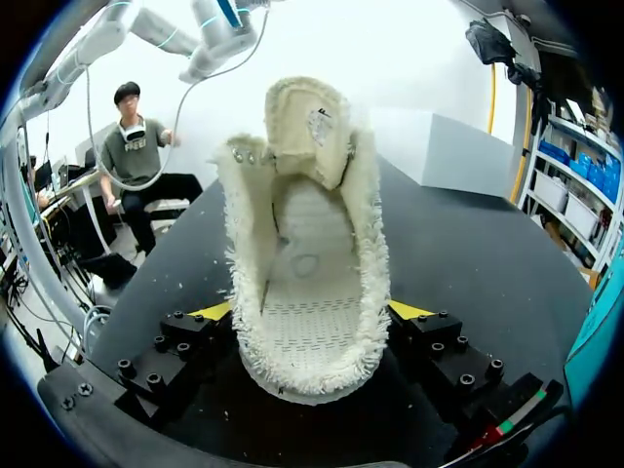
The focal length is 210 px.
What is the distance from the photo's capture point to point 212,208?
244 mm

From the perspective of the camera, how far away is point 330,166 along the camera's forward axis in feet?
0.500

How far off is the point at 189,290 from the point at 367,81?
1568 millimetres

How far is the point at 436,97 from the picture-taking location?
116.2 centimetres

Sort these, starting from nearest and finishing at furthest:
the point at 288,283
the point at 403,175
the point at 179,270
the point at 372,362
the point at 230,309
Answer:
the point at 372,362 → the point at 230,309 → the point at 288,283 → the point at 179,270 → the point at 403,175

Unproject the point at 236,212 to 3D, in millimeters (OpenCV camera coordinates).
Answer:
(-39, -10, 98)

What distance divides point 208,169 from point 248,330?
5.464 feet

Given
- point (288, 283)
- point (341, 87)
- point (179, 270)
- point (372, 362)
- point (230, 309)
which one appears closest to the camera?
point (372, 362)

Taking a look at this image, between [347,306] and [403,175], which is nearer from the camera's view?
[347,306]

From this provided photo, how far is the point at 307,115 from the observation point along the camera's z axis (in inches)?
5.77

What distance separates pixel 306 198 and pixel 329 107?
8.0 cm

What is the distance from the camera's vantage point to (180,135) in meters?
1.227

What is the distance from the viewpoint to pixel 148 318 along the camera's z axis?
0.103 meters

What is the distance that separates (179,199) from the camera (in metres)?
1.129

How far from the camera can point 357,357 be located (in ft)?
0.201

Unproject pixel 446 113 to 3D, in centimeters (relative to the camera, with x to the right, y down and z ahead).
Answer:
(108.9, -96.7, 122.9)

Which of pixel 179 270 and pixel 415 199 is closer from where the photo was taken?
pixel 179 270

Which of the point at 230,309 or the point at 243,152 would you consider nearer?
the point at 230,309

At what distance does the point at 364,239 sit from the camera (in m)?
0.095

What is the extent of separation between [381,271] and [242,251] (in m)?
0.063

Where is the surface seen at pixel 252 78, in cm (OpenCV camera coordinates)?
(-42.3, -105.4, 109.1)

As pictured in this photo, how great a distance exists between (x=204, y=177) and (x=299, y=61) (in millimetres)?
1143
